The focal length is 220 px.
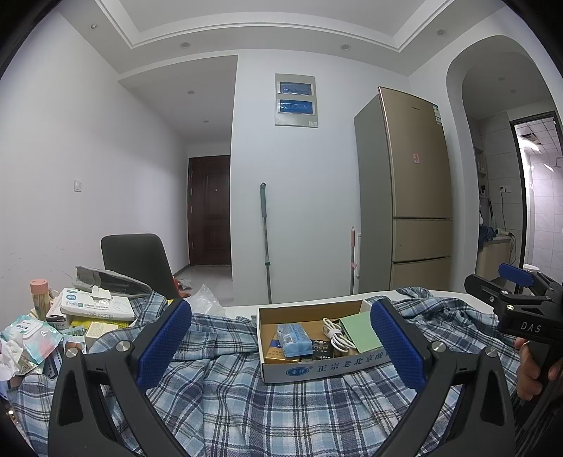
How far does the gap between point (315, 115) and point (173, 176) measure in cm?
275.4

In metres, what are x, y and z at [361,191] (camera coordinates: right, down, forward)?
(0.592, -0.342, 1.496)

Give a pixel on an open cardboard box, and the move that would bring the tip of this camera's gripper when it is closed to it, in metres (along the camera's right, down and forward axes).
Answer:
[316,368], offset (0.049, 0.145, 0.123)

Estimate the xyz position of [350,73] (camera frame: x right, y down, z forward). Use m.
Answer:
(0.617, -1.464, 1.444)

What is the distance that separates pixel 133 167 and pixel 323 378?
265.9 cm

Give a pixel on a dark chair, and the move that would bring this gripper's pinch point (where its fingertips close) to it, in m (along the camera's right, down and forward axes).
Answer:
(140, 264), offset (-0.637, 0.087, 0.694)

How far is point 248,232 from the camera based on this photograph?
1485 mm

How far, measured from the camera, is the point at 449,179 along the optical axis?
41.99 inches

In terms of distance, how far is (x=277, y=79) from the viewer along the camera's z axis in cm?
139.6

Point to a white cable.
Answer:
[335,337]

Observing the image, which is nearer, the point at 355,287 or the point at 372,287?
the point at 372,287

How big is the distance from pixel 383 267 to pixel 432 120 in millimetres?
1055

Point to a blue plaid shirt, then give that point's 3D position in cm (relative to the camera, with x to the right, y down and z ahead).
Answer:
(246, 404), at (-4.2, 19.9, 19.9)

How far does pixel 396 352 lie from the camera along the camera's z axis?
8.1 centimetres

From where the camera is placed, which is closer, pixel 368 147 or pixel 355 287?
pixel 368 147

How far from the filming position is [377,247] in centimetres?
129.1

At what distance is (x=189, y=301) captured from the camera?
15.99 inches

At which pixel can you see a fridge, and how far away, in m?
(415, 196), 1.054 m

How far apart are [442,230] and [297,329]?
50.22 inches

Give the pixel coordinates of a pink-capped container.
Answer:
[38,288]

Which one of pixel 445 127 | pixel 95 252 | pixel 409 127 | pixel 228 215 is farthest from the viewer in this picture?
pixel 228 215

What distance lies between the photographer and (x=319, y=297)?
1.559 m

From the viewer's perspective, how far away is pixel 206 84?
5.996ft
